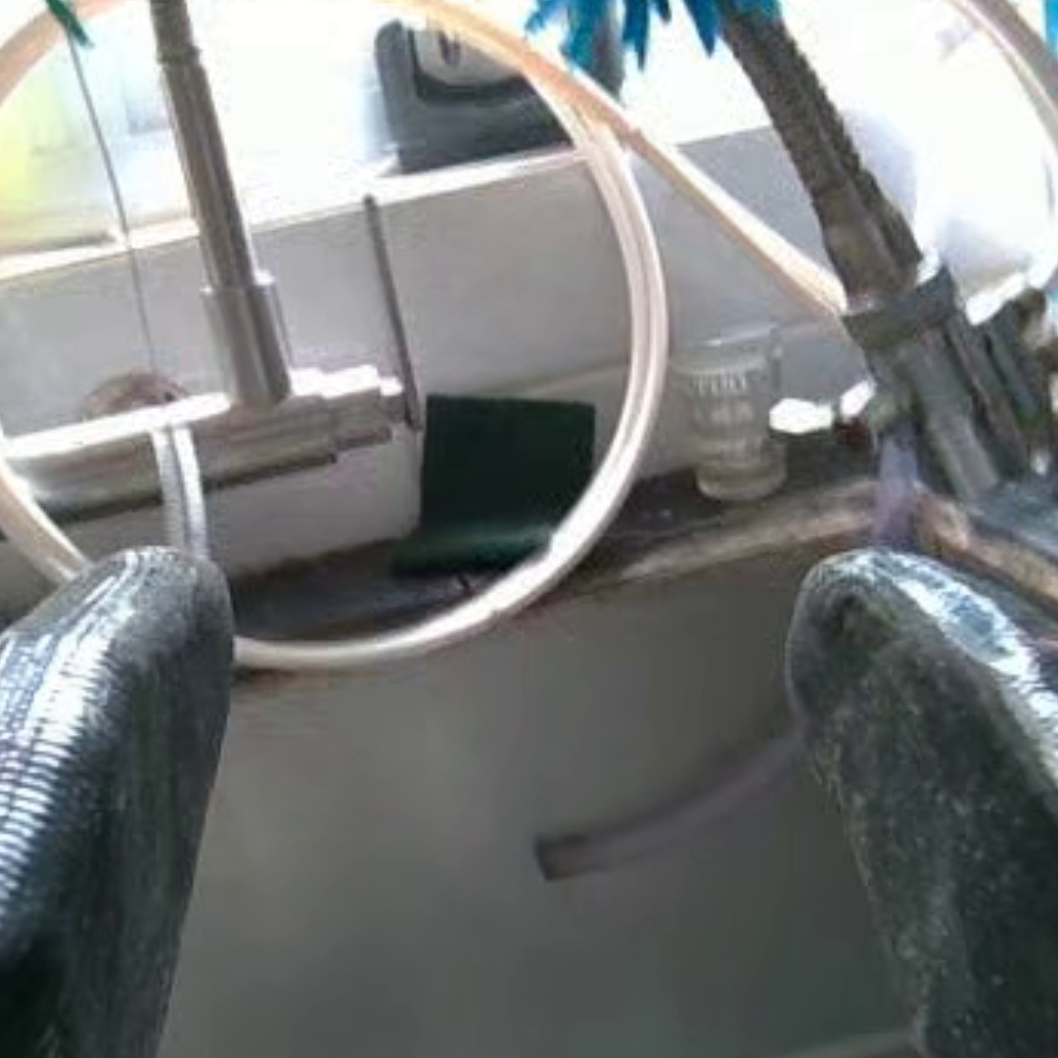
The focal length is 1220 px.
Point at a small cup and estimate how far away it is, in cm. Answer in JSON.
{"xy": [728, 372], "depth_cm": 42.0}
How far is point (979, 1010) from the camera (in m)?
0.07
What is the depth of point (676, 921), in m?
0.45
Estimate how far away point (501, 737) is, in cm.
42.2
